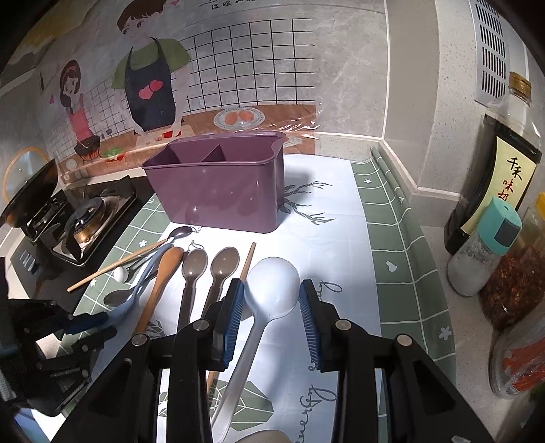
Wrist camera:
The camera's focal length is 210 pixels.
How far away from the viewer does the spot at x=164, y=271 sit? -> Around 23.6 cm
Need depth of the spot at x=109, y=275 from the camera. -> Around 23.6 cm
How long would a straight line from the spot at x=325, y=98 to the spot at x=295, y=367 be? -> Around 43.6 cm
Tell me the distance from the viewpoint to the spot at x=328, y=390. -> Around 13.5 cm
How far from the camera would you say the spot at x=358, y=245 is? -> Around 24.7 cm
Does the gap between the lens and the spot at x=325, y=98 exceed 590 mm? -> No
